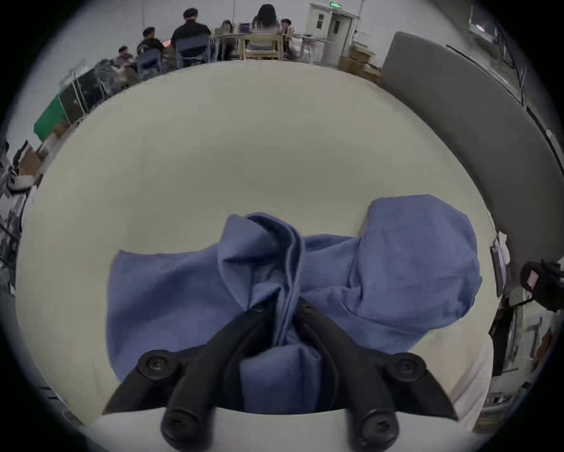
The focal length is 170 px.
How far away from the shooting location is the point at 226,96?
0.30m

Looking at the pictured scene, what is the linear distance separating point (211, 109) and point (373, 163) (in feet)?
1.08

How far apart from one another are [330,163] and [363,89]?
26.10 inches

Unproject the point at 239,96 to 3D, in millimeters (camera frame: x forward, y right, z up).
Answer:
(306, -100, 305)

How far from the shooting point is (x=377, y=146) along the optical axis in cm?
27.5

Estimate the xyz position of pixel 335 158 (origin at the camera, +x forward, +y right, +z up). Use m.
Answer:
(0.238, 0.082, 0.107)

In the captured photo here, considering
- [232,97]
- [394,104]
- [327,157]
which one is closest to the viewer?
[327,157]

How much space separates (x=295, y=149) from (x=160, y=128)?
268 mm

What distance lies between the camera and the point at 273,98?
31.2cm

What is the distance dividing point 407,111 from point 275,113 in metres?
0.76

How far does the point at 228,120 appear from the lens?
0.826 feet

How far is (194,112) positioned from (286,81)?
0.33 metres

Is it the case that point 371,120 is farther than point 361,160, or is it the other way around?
point 371,120

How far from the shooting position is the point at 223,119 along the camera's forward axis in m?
0.25

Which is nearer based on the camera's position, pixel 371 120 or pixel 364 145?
pixel 364 145

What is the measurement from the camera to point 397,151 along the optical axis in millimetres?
286

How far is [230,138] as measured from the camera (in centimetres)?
23.1

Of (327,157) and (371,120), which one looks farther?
(371,120)

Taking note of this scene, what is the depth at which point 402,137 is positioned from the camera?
33.5 cm

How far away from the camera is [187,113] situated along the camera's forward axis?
0.26 m

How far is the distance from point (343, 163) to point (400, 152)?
0.622 feet

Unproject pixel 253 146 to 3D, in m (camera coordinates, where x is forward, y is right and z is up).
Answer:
(0.228, -0.043, 0.119)

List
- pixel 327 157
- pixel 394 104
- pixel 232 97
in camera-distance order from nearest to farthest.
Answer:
pixel 327 157
pixel 232 97
pixel 394 104
